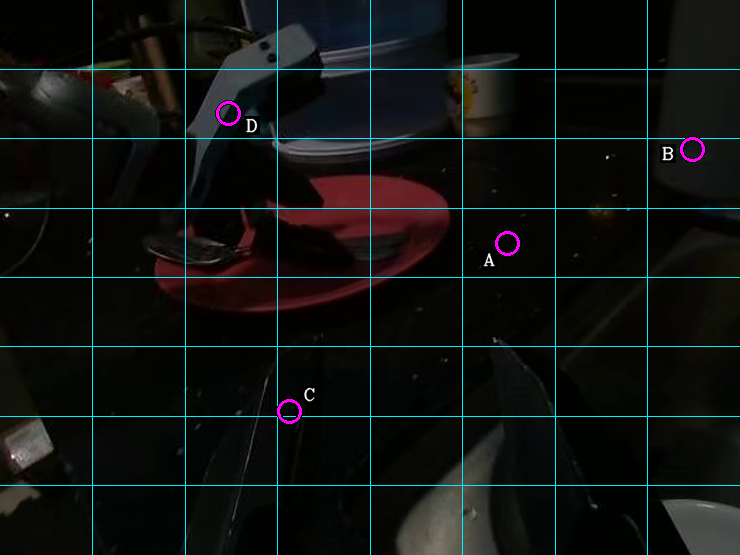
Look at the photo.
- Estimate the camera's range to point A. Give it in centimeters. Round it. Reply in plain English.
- I'd estimate 36 centimetres.
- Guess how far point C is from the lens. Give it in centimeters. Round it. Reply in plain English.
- 8 centimetres.
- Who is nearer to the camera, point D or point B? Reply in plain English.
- Point D sits closer.
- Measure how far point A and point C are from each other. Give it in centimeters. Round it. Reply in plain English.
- The distance is about 31 centimetres.
